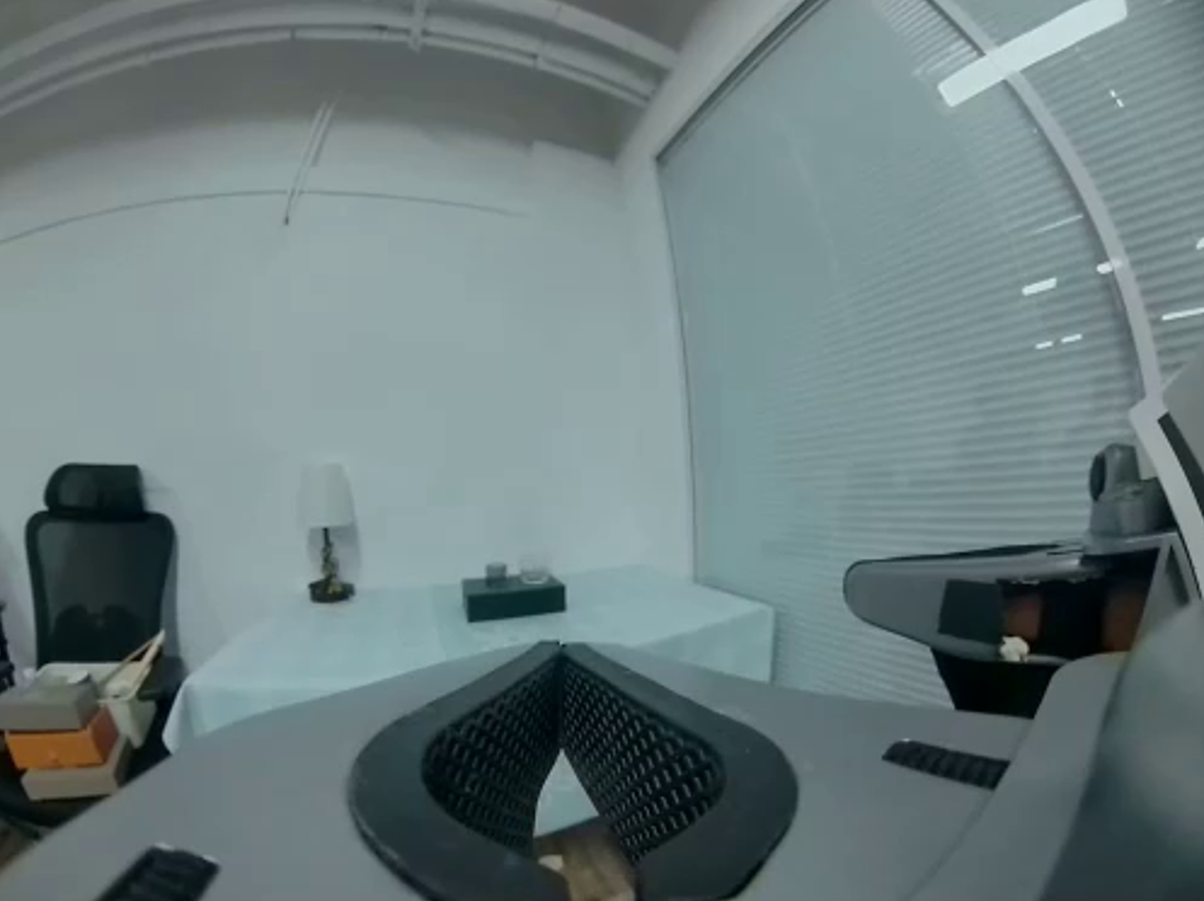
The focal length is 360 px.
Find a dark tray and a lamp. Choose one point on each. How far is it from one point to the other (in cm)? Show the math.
Dark tray: at (512, 597), depth ≈ 83.2 cm
Lamp: at (328, 497), depth ≈ 89.2 cm
Gap in the image plane ≈ 55.3 cm
Depth gap = 89.2 - 83.2 = 6.0 cm
Total distance = √(gap in the image plane² + depth gap²) = √(55.3² + 6.0²) = 55.6 cm
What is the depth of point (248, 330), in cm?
93.0
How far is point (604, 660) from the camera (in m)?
0.094
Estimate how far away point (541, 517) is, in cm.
123.6
